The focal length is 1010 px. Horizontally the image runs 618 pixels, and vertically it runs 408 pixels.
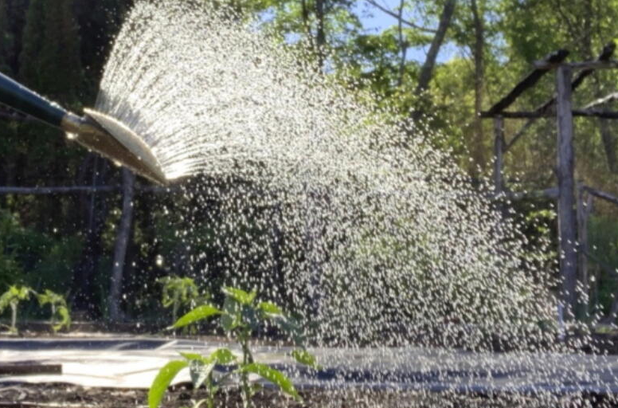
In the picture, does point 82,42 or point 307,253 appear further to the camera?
point 82,42

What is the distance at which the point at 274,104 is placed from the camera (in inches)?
213

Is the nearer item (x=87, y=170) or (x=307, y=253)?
(x=307, y=253)

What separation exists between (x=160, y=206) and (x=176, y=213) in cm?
26

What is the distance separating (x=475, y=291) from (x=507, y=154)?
6959 millimetres

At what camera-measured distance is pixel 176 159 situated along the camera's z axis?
3.92 meters

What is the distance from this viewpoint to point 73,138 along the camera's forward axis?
2680mm

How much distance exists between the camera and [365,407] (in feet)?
11.4

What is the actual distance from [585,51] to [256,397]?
13360mm

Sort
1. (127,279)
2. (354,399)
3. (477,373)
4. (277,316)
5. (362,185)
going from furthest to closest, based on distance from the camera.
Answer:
1. (127,279)
2. (362,185)
3. (477,373)
4. (354,399)
5. (277,316)

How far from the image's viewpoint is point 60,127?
2.65 metres

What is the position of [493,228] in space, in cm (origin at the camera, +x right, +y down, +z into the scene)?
(167, 22, 926)

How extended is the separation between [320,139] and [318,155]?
46cm

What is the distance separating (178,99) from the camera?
5190 mm

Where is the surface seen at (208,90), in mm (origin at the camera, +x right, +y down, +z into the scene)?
(-587, -660, 5852)

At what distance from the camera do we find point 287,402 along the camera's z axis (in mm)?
3538

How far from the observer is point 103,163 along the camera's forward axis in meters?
10.7

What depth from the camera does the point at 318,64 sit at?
11.3 m

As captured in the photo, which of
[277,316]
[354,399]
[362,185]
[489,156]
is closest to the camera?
[277,316]

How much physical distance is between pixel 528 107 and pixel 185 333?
11366 mm

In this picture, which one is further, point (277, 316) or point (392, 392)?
point (392, 392)

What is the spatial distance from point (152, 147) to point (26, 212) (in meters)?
8.63

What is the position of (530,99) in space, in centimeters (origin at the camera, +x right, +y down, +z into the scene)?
(363, -171, 1680)
